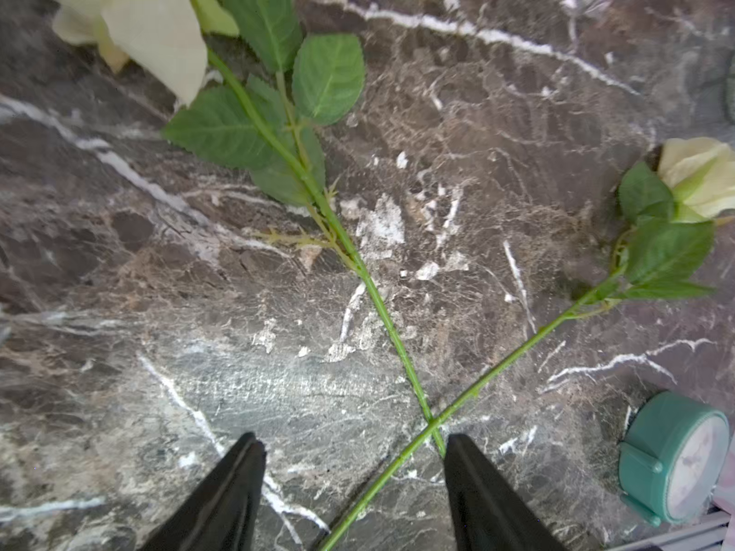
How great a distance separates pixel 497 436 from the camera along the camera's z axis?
264 millimetres

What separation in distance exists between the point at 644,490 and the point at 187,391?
44.8cm

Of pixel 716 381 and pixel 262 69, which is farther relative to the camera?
pixel 716 381

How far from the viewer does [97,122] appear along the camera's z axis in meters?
0.13

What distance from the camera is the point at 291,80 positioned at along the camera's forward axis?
0.15m

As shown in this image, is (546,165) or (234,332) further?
(546,165)

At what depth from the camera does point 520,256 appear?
24.1 cm

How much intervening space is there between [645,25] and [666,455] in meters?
0.37

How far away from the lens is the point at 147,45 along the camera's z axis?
9.9 centimetres

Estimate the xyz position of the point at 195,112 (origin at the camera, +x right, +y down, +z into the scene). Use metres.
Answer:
(-0.079, -0.070, 0.138)

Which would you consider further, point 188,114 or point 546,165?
point 546,165

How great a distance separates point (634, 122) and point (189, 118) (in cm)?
33.7

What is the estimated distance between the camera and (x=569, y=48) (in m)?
0.23

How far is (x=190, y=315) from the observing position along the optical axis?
0.15 metres

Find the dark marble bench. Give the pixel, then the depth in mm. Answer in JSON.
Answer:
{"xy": [115, 381], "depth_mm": 145}

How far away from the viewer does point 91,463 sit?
146mm

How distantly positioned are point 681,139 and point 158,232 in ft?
1.33

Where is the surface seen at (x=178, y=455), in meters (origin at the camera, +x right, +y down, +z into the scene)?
(-0.102, 0.091, 0.162)
